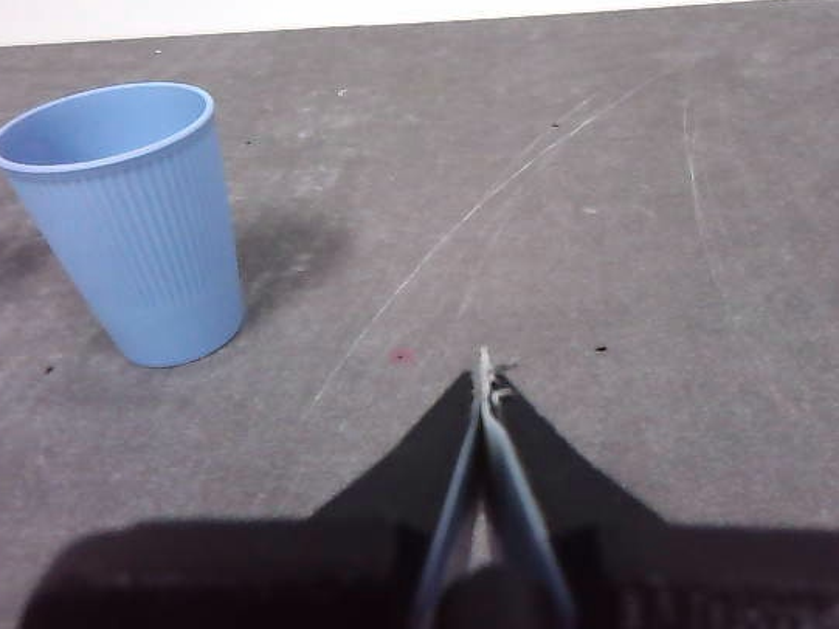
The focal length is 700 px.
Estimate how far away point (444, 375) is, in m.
0.299
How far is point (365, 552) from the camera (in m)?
0.054
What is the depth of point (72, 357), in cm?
32.1
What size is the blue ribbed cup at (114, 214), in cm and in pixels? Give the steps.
Real span ≈ 12.2 cm
Edge pixels: (95, 90), (138, 363)
Span in the image = √((138 - 95)² + (363 - 90)²) = 276 px
